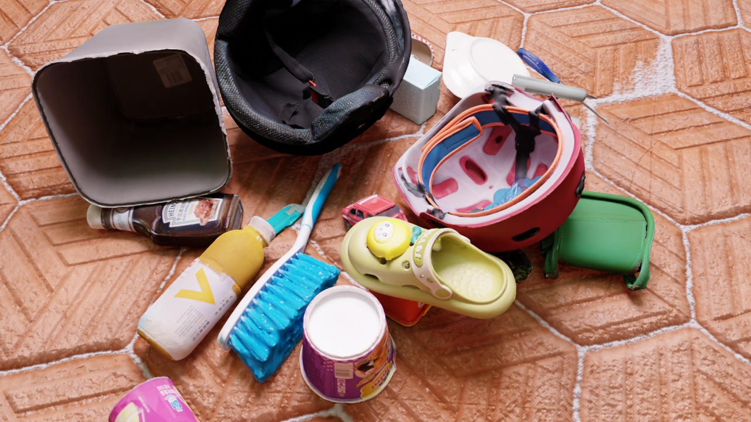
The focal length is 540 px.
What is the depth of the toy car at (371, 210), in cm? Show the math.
Opposite edges: (342, 217), (402, 210)
Real size parallel to the image plane: about 7.6 cm
Size in pixels = sqrt((402 - 342)^2 + (217 - 210)^2) = 60 px
Depth = focal length * real size / size in pixels = 540 * 7.6 / 60 = 68.4 cm
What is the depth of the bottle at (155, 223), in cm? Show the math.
Opposite edges: (89, 225), (243, 211)
Real size parallel to the image plane: about 20.5 cm
Size in pixels = sqrt((243 - 89)^2 + (225 - 211)^2) = 155 px
Depth = focal length * real size / size in pixels = 540 * 20.5 / 155 = 71.4 cm
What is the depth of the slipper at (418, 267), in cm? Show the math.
Opposite edges: (341, 243), (516, 288)
Real size parallel to the image plane: about 18.8 cm
Size in pixels = sqrt((516 - 341)^2 + (288 - 243)^2) = 181 px
Depth = focal length * real size / size in pixels = 540 * 18.8 / 181 = 56.1 cm
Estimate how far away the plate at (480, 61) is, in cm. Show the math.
Opposite edges: (442, 74), (529, 74)
Real size parallel to the image plane: about 13.8 cm
Size in pixels = 529 - 442 = 87 px
Depth = focal length * real size / size in pixels = 540 * 13.8 / 87 = 85.7 cm
